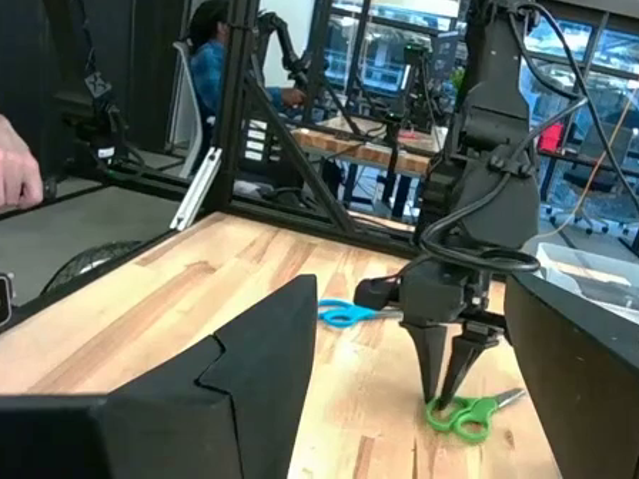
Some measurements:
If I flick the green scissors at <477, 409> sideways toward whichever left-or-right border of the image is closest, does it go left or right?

right

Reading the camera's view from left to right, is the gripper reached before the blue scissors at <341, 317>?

no

